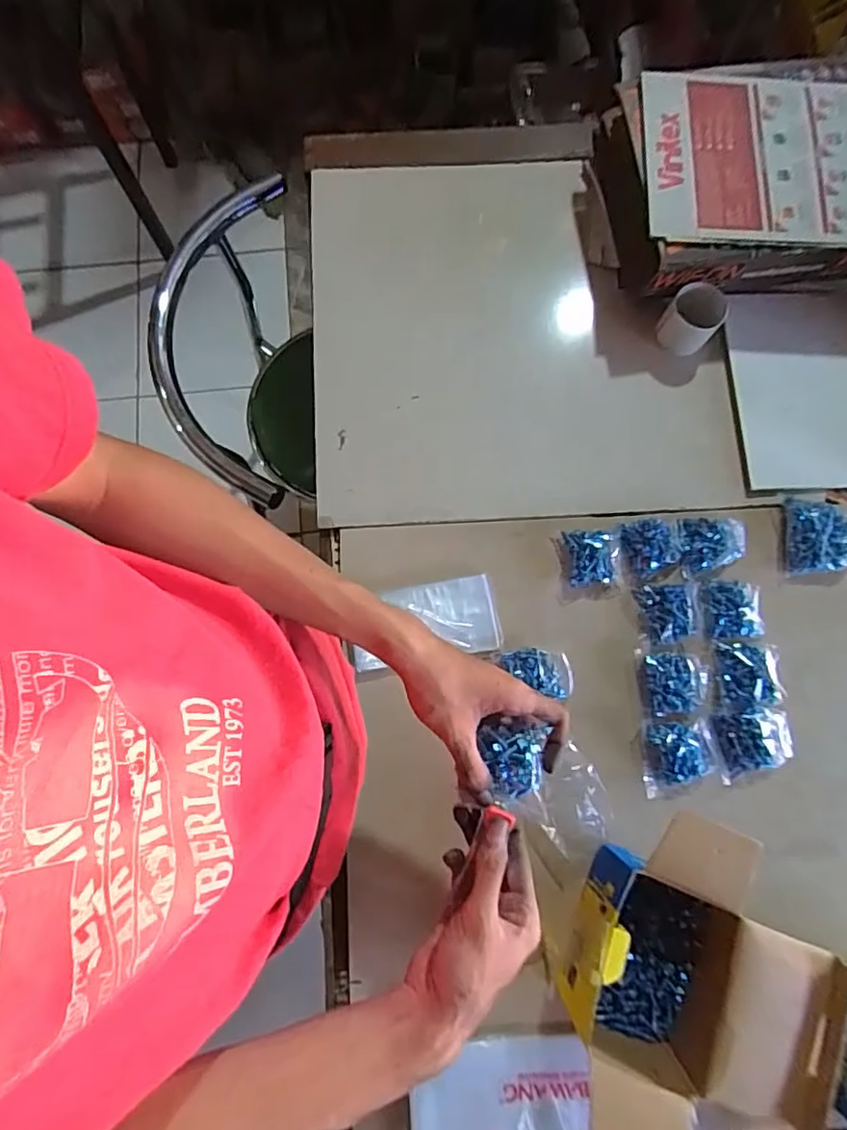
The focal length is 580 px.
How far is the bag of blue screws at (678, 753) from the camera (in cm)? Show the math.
Edge pixels: (656, 721), (656, 797)
True size ≈ 7.7 cm
Size in the image = 797 − 721 = 76 px
Depth = focal length × true size / size in the image = 580 × 7.7 / 76 = 58.8 cm
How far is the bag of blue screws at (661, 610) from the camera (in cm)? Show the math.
Edge pixels: (665, 583), (665, 647)
True size ≈ 6.8 cm
Size in the image = 647 − 583 = 64 px
Depth = focal length × true size / size in the image = 580 × 6.8 / 64 = 61.6 cm
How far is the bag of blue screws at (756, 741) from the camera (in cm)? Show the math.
Edge pixels: (715, 750), (790, 730)
True size ≈ 7.9 cm
Size in the image = √((790 − 715)² + (750 − 730)²) = 78 px
Depth = focal length × true size / size in the image = 580 × 7.9 / 78 = 58.7 cm
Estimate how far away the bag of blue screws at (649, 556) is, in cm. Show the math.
Edge pixels: (649, 517), (649, 583)
True size ≈ 7.2 cm
Size in the image = 583 − 517 = 66 px
Depth = focal length × true size / size in the image = 580 × 7.2 / 66 = 63.3 cm
